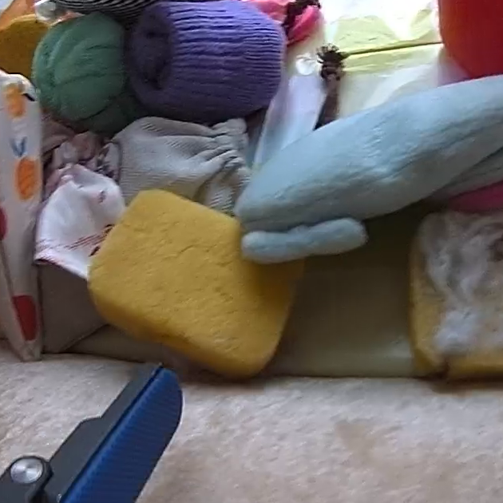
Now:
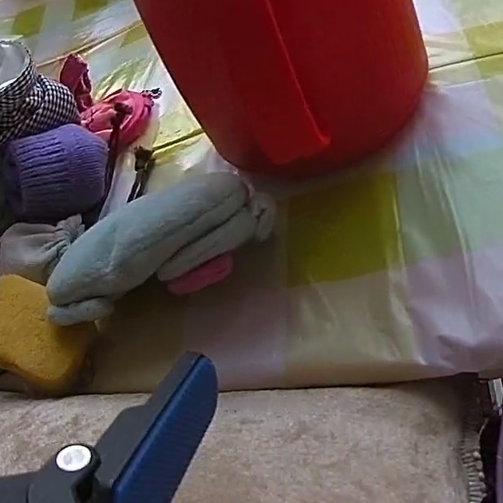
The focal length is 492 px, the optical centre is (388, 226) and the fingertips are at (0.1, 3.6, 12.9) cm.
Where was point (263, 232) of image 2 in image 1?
out of view
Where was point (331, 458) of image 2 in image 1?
out of view
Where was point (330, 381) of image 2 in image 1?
out of view
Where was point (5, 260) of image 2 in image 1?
[136, 168]
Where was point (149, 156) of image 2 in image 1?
[341, 60]
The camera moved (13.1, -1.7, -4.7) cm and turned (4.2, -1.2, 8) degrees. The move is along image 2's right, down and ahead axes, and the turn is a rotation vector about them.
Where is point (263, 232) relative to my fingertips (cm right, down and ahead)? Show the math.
Match in image 1: out of view, so can't triangulate
Depth: about 23.3 cm
Right of the camera = (x - centre x) * depth / focal length = (263 - 388) * 23.3 / 492 = -5.9 cm
Down from the camera = (y - centre y) * depth / focal length = (232 - 226) * 23.3 / 492 = 0.3 cm
From the fingertips = (right, down, depth) - fingertips = (-5.9, 0.3, 23.3) - (0.1, 3.6, 12.9) = (-6.0, -3.3, 10.4) cm
Between the fingers? no
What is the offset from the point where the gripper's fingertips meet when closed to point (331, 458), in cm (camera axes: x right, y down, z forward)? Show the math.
Match in image 1: out of view, so can't triangulate
Depth: about 15.2 cm
Right of the camera: about -1.9 cm
Down from the camera: about 7.9 cm
From the fingertips = (right, down, depth) - fingertips = (-1.9, 7.9, 15.2) - (0.1, 3.6, 12.9) = (-2.0, 4.3, 2.3) cm
Between the fingers? no
